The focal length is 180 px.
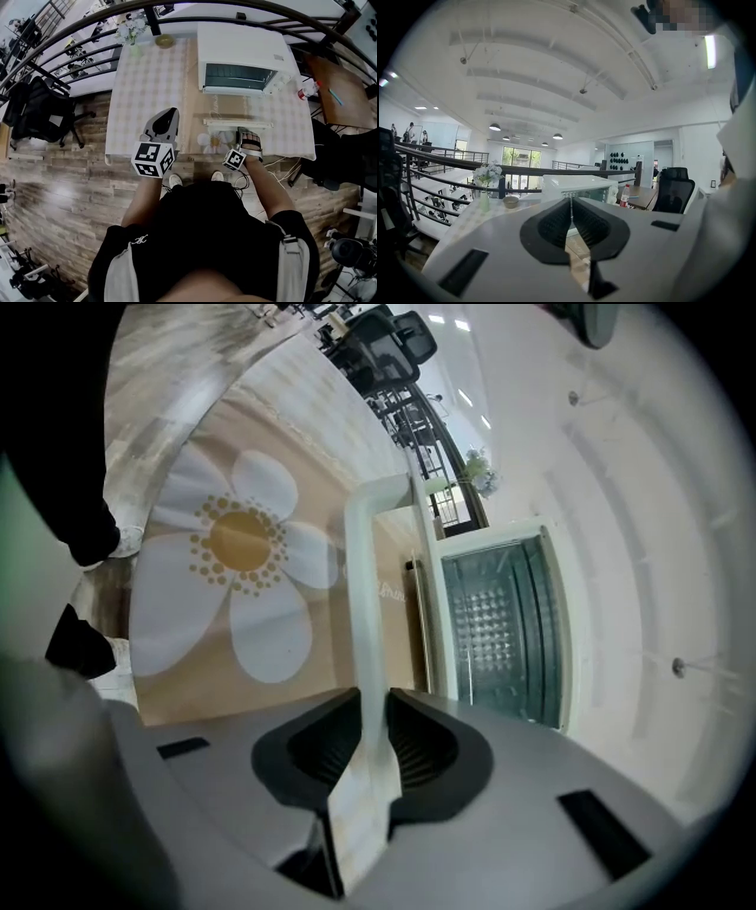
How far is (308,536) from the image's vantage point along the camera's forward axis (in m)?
0.16

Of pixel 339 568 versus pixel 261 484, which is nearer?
pixel 261 484

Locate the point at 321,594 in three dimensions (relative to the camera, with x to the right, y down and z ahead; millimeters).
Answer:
(-55, -8, 163)

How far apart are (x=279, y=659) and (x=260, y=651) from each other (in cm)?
1.6

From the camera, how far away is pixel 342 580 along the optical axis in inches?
7.56

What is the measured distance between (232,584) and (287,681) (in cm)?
7.9

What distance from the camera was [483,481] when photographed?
1.575 ft

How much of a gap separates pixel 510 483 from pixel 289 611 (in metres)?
5.83

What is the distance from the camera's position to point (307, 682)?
135 millimetres

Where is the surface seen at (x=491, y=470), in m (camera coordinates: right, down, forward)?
(0.378, -0.437, 0.454)

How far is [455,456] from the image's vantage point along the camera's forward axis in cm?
89.3

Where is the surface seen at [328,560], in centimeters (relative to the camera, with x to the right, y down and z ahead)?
(-5.3, -4.4, 17.8)

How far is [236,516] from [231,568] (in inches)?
1.56

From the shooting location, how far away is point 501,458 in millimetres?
3017

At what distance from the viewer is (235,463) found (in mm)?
95

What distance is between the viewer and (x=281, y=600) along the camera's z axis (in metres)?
0.13

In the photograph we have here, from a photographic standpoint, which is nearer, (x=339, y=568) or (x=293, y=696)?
(x=293, y=696)

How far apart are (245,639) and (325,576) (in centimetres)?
9.4

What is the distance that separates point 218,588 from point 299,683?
0.296ft

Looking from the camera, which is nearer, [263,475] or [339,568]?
[263,475]

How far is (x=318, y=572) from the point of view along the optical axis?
165mm
